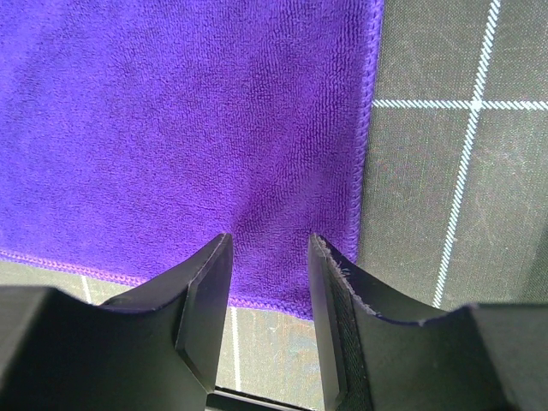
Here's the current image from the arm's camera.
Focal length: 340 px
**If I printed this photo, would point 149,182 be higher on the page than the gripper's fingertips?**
yes

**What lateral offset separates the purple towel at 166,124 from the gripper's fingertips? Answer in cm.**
5 cm left

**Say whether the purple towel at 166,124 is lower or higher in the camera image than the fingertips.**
higher

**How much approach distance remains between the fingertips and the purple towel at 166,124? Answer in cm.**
5 cm

